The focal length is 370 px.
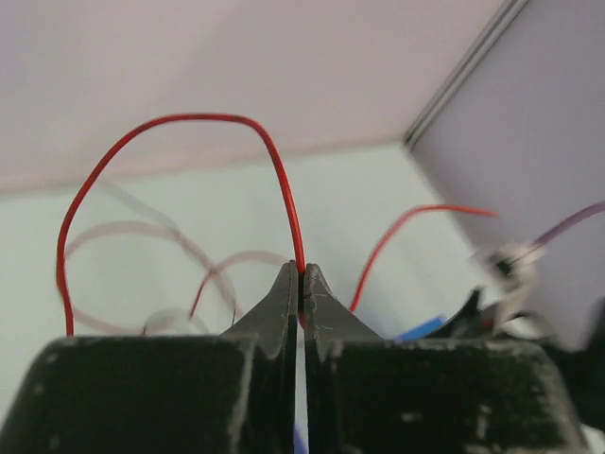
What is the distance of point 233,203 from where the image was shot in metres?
0.651

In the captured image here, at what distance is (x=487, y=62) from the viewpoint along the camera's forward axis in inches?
29.66

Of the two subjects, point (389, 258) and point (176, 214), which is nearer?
point (176, 214)

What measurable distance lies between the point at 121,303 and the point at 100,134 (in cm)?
24.1

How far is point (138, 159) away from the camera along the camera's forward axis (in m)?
0.596

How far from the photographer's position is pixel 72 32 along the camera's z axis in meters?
0.401

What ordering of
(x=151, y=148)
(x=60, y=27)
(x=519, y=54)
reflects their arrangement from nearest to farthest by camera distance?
(x=60, y=27), (x=151, y=148), (x=519, y=54)

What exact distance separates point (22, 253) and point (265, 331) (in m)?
0.550

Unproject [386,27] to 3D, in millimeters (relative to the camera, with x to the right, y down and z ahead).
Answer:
(132, -332, 604)

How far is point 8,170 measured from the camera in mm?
505

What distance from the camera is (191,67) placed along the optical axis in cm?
50.1

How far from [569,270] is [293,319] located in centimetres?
79.9

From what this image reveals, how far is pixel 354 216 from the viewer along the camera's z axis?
73.6cm

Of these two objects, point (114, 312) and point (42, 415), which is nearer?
point (42, 415)

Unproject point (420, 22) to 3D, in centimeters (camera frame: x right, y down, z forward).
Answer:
(19.6, -35.5, 62.7)

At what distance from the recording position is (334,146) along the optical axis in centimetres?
81.7

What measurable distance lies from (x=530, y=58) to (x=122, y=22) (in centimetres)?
69.2
